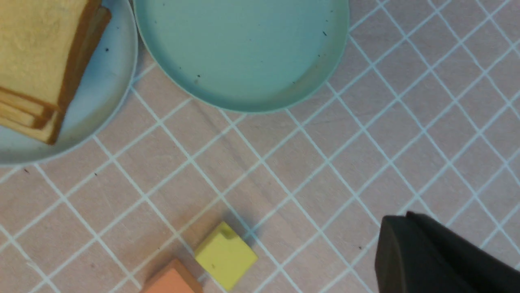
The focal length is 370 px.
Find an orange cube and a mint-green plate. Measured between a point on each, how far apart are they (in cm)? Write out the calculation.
Orange cube: pixel (174, 280), depth ≈ 27.5 cm
Mint-green plate: pixel (250, 52), depth ≈ 33.8 cm
Difference across the image ≈ 19.5 cm
Depth difference = 33.8 - 27.5 = 6.3 cm
Straight-line distance = √(difference across the image² + depth difference²) = √(19.5² + 6.3²) = 20.5 cm
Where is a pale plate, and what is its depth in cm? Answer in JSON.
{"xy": [98, 101], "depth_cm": 31.1}
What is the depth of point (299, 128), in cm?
34.0
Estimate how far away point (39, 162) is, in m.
0.29
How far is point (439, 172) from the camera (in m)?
0.36
